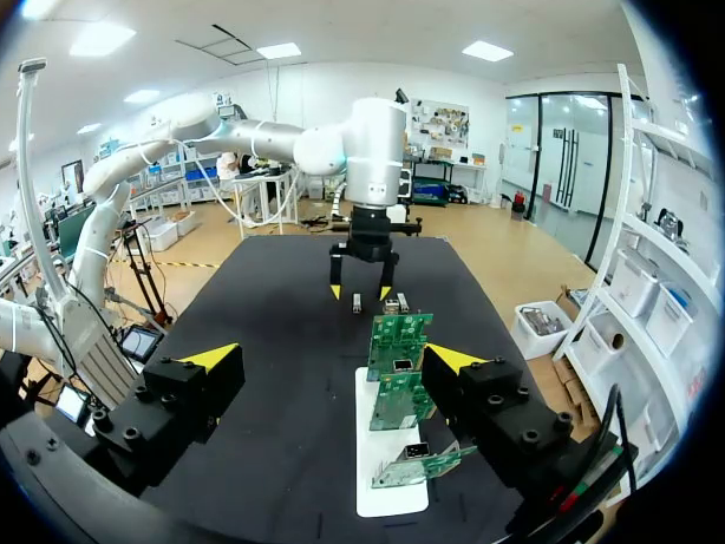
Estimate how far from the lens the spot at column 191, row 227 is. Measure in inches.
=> Looks like 109.7 in.
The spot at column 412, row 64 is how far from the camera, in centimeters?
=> Looks like 309.0 cm.
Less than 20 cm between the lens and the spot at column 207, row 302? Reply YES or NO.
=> NO
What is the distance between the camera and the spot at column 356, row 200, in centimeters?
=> 40.8 cm, roughly.
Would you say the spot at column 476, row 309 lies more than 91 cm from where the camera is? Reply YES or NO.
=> NO
